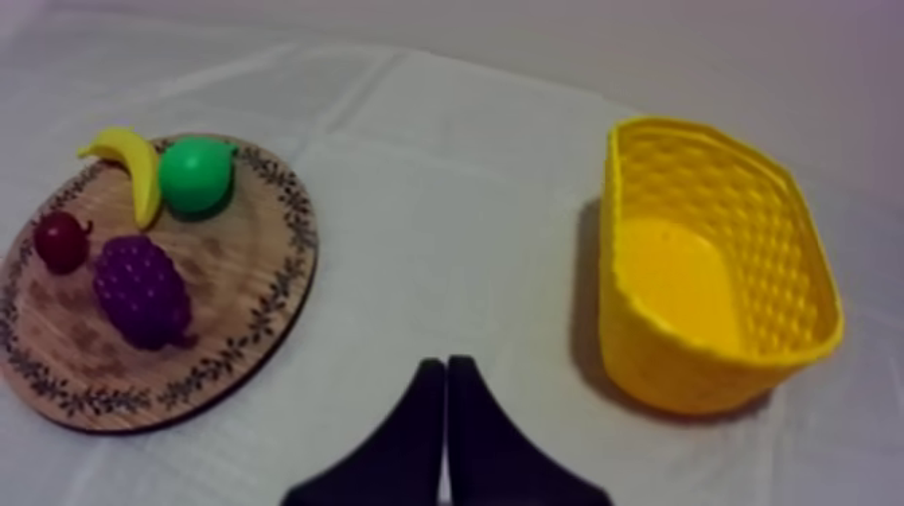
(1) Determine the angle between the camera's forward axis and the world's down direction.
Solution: About 40 deg
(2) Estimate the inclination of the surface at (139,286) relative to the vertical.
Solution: About 79 deg
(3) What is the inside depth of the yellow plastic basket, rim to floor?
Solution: About 4 in
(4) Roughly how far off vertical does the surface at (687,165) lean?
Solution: About 6 deg
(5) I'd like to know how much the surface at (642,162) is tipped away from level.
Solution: About 87 deg
